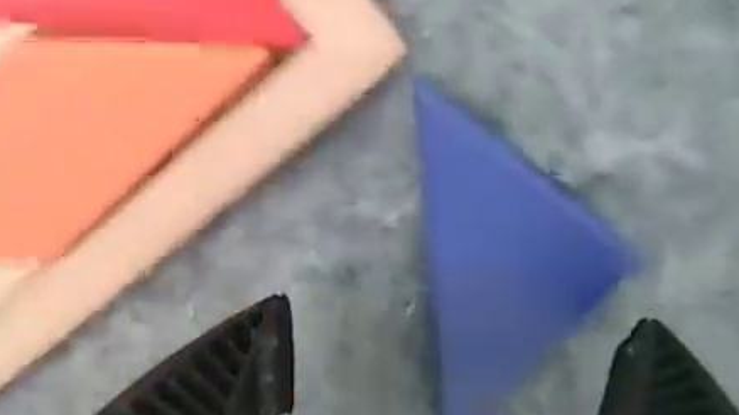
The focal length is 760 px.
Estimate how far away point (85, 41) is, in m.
0.11
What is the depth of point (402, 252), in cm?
14.0
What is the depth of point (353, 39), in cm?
11.9
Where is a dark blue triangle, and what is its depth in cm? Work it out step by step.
Pixel: (495, 255)
Edges: (423, 263), (632, 251)
Size in pixels = √((632 - 423)² + (263 - 251)²) = 209 px
Real size ≈ 3.7 cm
Depth = focal length · real size / size in pixels = 760 · 3.7 / 209 = 13.5 cm
